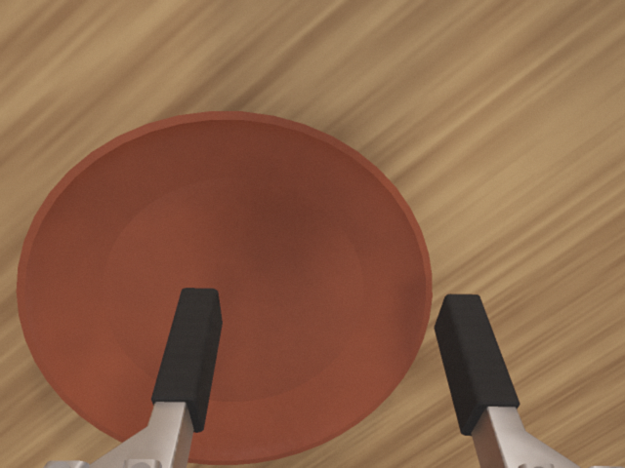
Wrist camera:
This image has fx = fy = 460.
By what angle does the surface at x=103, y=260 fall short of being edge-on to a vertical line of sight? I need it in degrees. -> 70
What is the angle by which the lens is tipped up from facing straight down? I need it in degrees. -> 24
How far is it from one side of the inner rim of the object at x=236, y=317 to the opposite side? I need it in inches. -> 6
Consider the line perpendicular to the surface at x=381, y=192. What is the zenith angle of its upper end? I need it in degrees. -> 37
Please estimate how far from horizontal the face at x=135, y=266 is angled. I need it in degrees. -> 0
